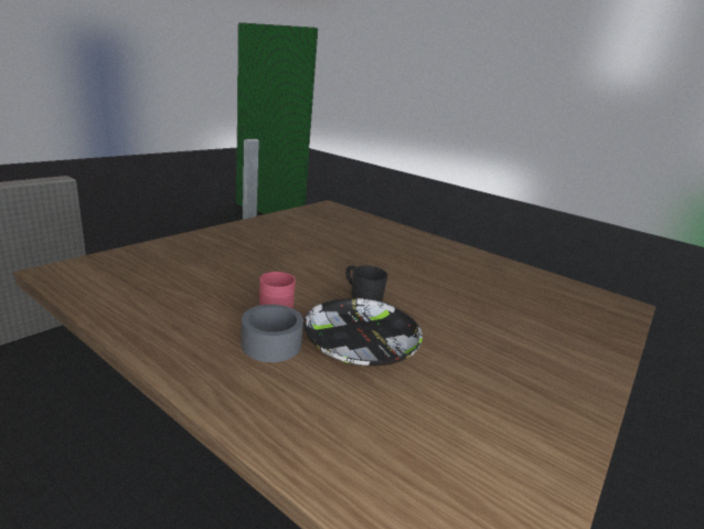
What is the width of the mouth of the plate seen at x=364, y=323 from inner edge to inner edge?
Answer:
approx. 19.5 centimetres
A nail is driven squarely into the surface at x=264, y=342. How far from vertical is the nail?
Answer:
approx. 90 deg
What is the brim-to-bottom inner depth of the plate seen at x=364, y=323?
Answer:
approx. 2.0 centimetres
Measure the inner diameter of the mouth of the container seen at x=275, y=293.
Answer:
approx. 5.9 centimetres
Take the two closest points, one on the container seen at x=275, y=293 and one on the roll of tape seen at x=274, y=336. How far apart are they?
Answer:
approx. 3.2 centimetres
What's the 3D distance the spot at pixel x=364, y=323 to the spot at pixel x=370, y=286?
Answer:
approx. 8.3 centimetres
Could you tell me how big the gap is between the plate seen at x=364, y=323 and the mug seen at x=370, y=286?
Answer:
approx. 2.0 centimetres
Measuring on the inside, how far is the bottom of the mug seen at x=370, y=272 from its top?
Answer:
approx. 5.3 centimetres
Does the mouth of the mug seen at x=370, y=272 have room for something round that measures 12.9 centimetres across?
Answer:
no
